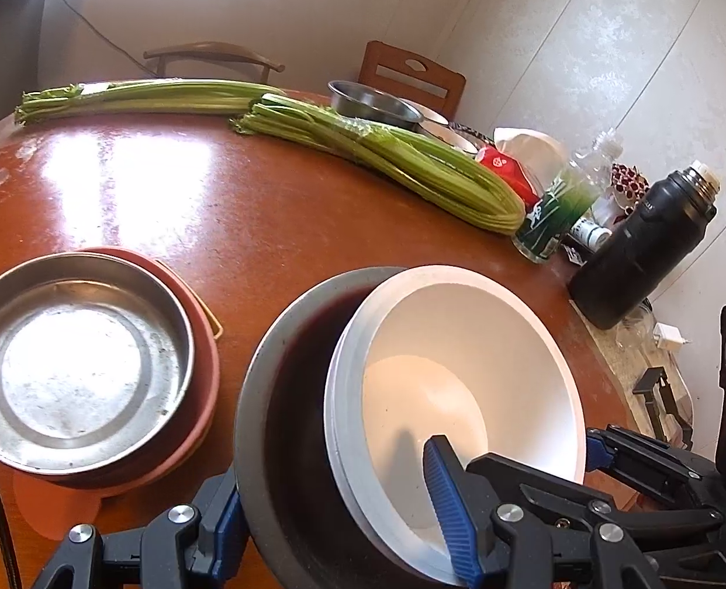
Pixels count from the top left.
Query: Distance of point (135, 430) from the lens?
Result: 5.2 in
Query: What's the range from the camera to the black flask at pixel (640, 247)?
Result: 14.5 in
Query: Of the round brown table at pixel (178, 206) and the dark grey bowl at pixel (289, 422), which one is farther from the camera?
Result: the round brown table
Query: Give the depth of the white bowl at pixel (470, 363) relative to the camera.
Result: 5.9 in
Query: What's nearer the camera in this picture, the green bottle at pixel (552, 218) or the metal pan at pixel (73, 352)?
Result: the metal pan
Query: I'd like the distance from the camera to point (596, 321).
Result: 17.3 in
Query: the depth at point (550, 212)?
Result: 17.0 in
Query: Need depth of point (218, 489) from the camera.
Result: 3.1 in
